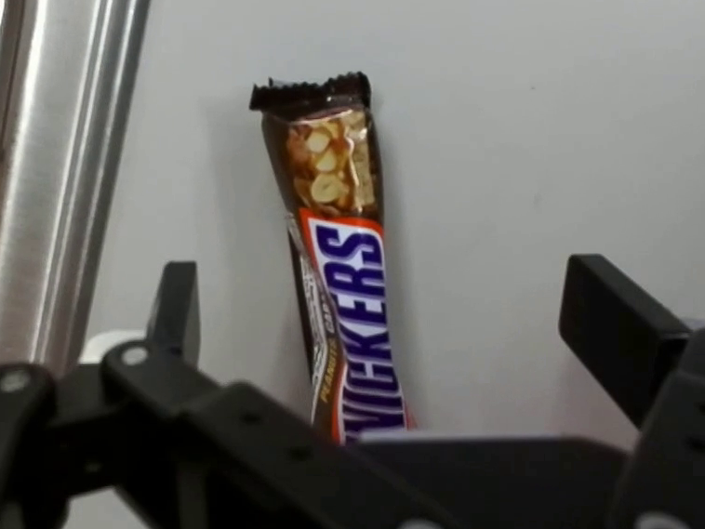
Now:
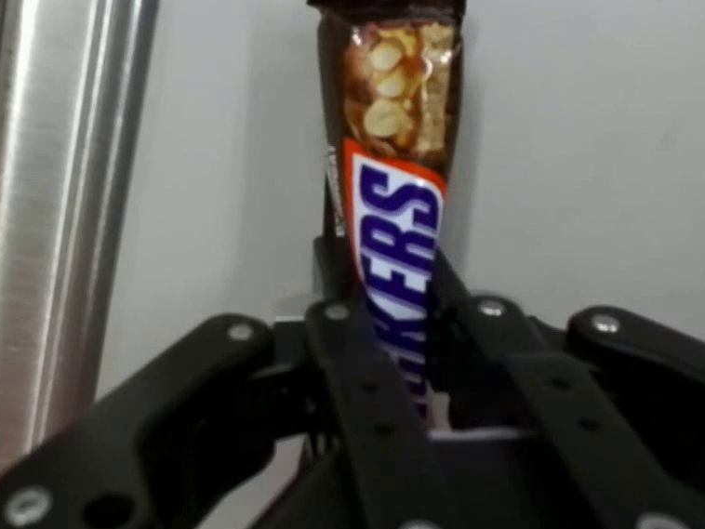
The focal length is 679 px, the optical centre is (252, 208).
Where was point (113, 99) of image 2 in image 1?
[96, 154]
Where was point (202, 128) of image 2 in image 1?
[166, 180]
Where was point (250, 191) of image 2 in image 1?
[204, 231]
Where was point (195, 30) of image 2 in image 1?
[163, 103]
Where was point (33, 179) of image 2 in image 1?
[29, 215]
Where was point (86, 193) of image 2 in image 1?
[72, 228]
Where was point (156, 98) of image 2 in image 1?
[131, 154]
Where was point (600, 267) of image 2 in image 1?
[482, 300]
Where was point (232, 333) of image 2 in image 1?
on the gripper
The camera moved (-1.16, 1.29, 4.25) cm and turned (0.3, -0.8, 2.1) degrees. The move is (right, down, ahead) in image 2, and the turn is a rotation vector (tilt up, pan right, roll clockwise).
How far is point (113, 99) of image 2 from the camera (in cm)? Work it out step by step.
Same point in image 1: (96, 154)
Lens distortion: small
With the camera's turn undone = (96, 154) rotated by (-0.3, 0.8, -2.1) degrees = (104, 163)
Parallax in y = 163 - 99 = 64 px
Pixels from centre = 163 - 208 = -45 px
Depth = (focal length × move down - pixels from centre × move ahead) / parallax = (679 × 1.29 - (-45) × 4.25) / 64 = (875.91 - (-191.25)) / 64 = 1067.16 / 64 = 16.7 cm
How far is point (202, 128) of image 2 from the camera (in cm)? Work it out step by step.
Same point in image 1: (166, 180)
Lens distortion: small
With the camera's turn undone = (166, 180) rotated by (-0.3, 0.8, -2.1) degrees = (175, 187)
Parallax in y = 187 - 128 = 59 px
Pixels from centre = 187 - 208 = -21 px
Depth = (focal length × move down - pixels from centre × move ahead) / parallax = (679 × 1.29 - (-21) × 4.25) / 59 = (875.91 - (-89.25)) / 59 = 965.16 / 59 = 16.4 cm
